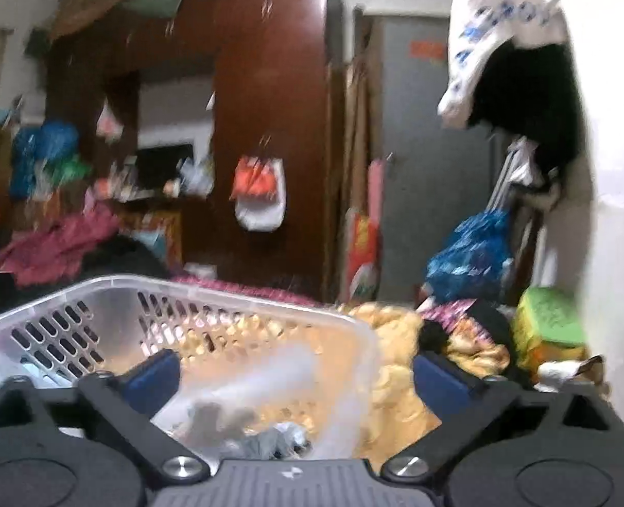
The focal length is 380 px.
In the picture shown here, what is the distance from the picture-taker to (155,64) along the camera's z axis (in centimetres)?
247.8

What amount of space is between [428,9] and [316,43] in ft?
3.374

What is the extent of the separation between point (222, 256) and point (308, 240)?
641 mm

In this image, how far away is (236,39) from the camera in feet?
7.470

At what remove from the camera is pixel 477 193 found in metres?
2.422

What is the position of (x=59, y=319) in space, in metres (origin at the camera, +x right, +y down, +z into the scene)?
(-0.244, 0.063, 0.312)

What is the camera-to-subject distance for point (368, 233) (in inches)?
100.20

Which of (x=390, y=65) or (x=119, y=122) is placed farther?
(x=119, y=122)

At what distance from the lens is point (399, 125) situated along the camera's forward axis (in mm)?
2440

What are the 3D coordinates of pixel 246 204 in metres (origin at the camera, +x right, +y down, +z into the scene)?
(-0.419, -0.320, 2.451)

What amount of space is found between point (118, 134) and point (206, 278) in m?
1.529

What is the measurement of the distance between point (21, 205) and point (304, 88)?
2.498 meters

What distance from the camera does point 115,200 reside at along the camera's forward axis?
110.46 inches

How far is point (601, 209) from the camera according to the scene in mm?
824

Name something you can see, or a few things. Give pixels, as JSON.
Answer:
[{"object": "crumpled clear plastic bag", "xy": [282, 383]}]

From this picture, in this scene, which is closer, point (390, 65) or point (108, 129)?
point (390, 65)

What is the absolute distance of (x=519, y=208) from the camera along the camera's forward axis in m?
1.459

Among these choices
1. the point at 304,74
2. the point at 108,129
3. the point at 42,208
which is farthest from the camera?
the point at 108,129
